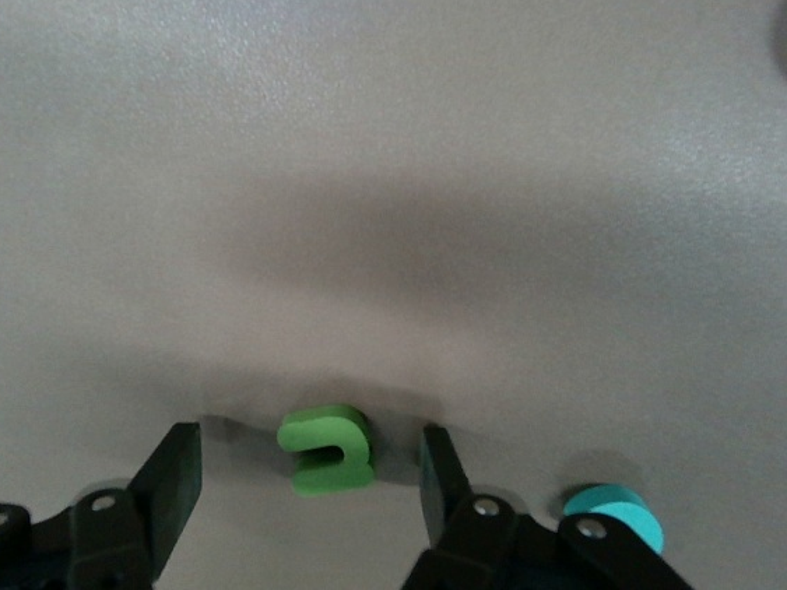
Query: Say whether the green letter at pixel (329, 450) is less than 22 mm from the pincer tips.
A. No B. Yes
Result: B
